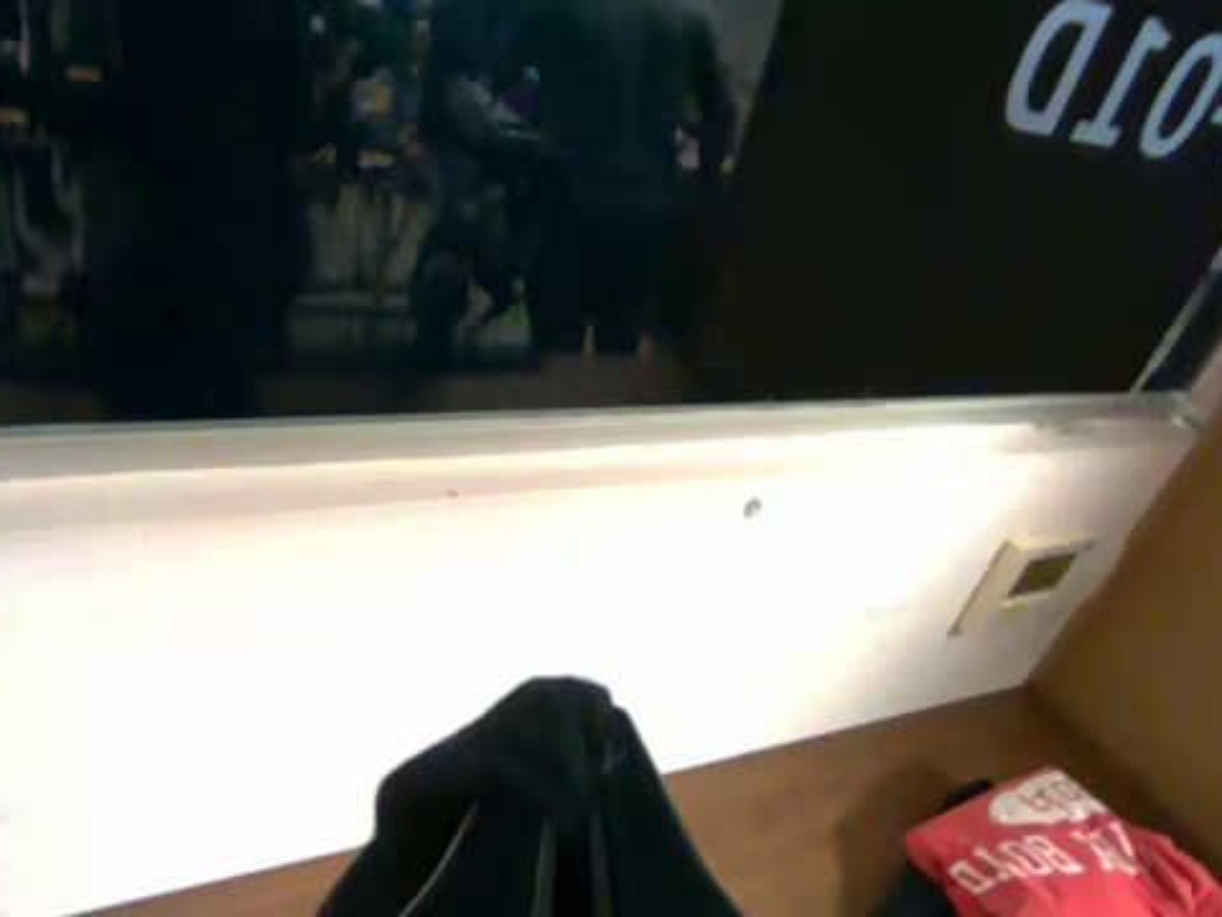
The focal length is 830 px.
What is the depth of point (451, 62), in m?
0.444
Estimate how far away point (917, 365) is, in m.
0.701
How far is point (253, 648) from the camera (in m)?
0.519
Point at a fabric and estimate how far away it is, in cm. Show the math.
Position in the image: (1029, 854)
Edge pixels: (907, 843), (1169, 843)
Size in the image = 1169 − 907 = 262 px
Physical size ≈ 21.3 cm
Depth = focal length × physical size / size in the image = 830 × 21.3 / 262 = 67.5 cm
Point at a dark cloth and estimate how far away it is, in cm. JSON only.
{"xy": [525, 813], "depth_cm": 6.9}
